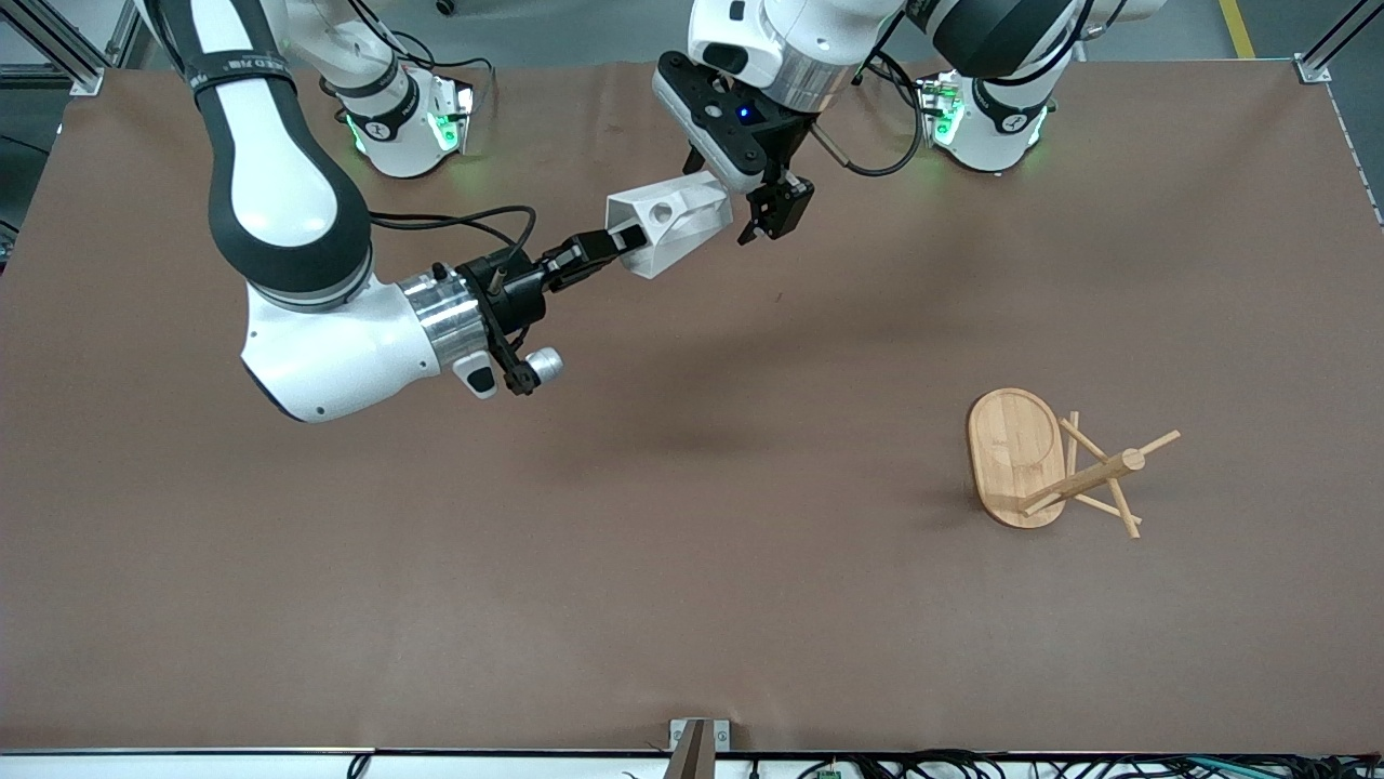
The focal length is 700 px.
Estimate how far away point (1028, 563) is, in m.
1.037
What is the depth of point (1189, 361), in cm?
114.8
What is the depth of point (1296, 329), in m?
1.164
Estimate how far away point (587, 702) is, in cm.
98.4
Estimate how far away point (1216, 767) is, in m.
0.940
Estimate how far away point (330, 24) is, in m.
1.044
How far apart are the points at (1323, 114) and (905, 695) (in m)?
1.337
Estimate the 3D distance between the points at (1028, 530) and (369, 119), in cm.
123.1
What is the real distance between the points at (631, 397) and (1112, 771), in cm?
85.3
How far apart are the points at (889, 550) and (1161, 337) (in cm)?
59.4
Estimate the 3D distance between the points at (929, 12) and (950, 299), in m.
0.754
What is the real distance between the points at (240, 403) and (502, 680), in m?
0.628
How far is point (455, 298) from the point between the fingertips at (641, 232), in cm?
20.7
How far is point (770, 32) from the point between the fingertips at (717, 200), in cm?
22.4
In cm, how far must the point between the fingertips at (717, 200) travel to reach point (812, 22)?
25.0
